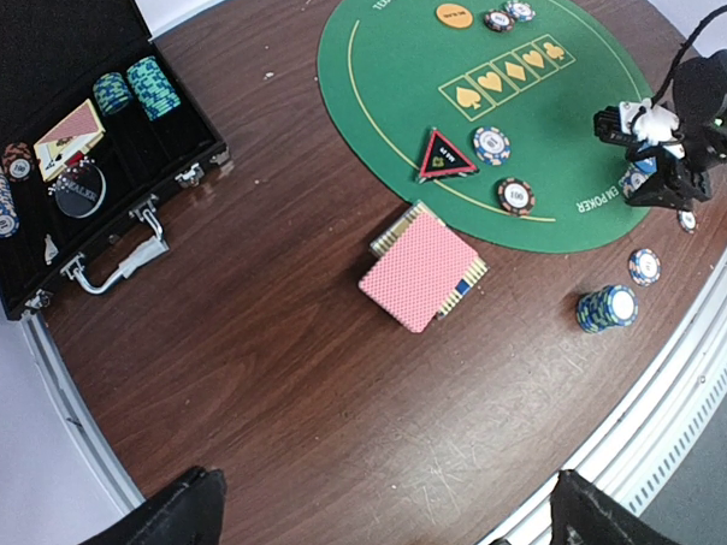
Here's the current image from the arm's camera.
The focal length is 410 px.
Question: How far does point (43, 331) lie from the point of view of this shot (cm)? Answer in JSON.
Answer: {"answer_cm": 35}

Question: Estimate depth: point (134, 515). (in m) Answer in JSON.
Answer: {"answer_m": 0.06}

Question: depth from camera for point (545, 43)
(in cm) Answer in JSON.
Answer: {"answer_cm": 47}

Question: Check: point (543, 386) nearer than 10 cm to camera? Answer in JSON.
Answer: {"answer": false}

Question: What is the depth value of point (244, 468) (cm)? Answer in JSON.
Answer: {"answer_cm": 32}

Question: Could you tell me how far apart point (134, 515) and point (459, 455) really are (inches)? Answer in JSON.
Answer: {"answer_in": 13}

